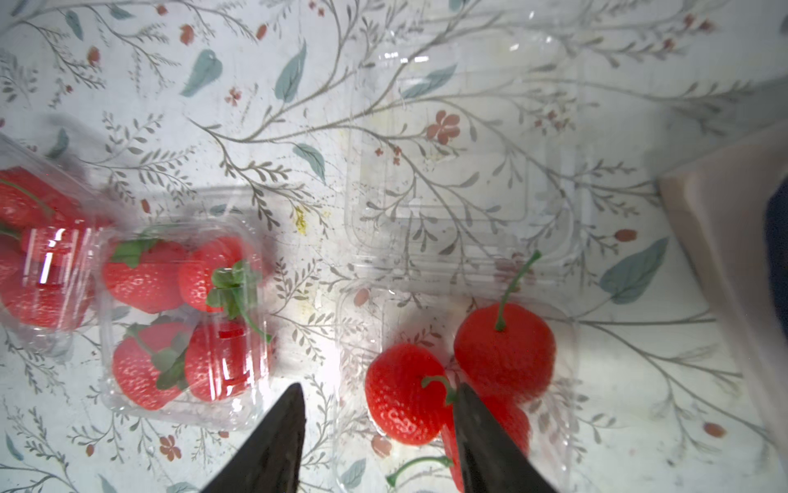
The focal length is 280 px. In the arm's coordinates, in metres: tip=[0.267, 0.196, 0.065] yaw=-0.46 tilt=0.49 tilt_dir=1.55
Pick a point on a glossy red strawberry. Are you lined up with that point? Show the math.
Glossy red strawberry: at (408, 409)
Where the gripper would land: (397, 364)
Error right in the image ≈ 0.006 m
Error up in the image ≈ -0.016 m
Image right, in the arm's axes = (cos(yaw), sin(yaw)) = (cos(-0.46), sin(-0.46)) = (0.896, -0.444)
Image up, in the arm's axes = (-sin(yaw), cos(yaw)) = (0.444, 0.896)
Move = error right × image right + error up × image up = 0.006 × (0.896, -0.444) + (-0.016) × (0.444, 0.896) = (-0.002, -0.017) m
Goal = tip + move = (0.267, 0.196) + (-0.002, -0.017) = (0.265, 0.179) m
Length of the move = √((-0.002)² + (-0.017)²) = 0.017 m
Lined up (within 0.02 m)? 0.017 < 0.02, so yes
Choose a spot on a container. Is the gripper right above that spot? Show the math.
Container: at (182, 274)
Where the gripper would land: (397, 364)
Error right in the image ≈ -0.105 m
Error up in the image ≈ 0.035 m
Image right, in the arm's axes = (cos(yaw), sin(yaw)) = (cos(-0.46), sin(-0.46)) = (0.896, -0.444)
Image up, in the arm's axes = (-sin(yaw), cos(yaw)) = (0.444, 0.896)
Move = error right × image right + error up × image up = -0.105 × (0.896, -0.444) + 0.035 × (0.444, 0.896) = (-0.079, 0.078) m
Goal = tip + move = (0.267, 0.196) + (-0.079, 0.078) = (0.188, 0.274) m
Length of the move = √((-0.079)² + 0.078²) = 0.111 m
Lined up (within 0.02 m)? 0.111 ≥ 0.02, so no
